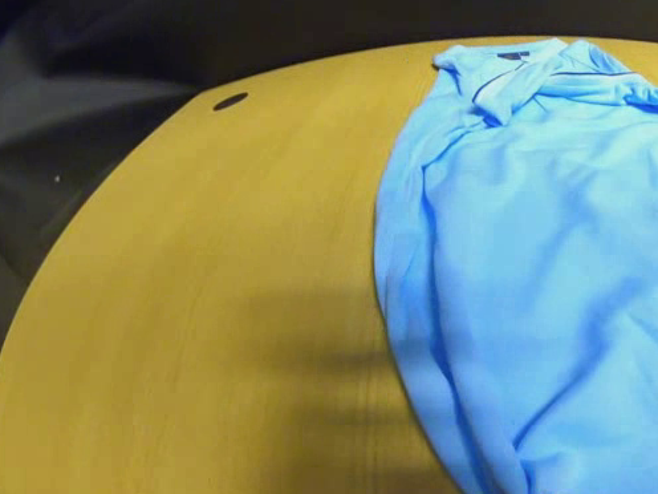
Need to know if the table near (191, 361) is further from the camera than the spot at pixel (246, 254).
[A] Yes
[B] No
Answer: [B]
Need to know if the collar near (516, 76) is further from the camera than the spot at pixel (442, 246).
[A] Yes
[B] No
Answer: [A]
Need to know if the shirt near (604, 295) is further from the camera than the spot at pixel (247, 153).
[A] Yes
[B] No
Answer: [B]
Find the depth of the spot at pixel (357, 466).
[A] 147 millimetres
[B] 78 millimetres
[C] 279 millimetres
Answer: [A]
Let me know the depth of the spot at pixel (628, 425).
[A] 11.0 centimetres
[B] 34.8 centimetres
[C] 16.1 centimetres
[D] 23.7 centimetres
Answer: [A]
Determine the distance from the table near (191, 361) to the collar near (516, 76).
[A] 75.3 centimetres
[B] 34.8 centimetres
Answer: [B]
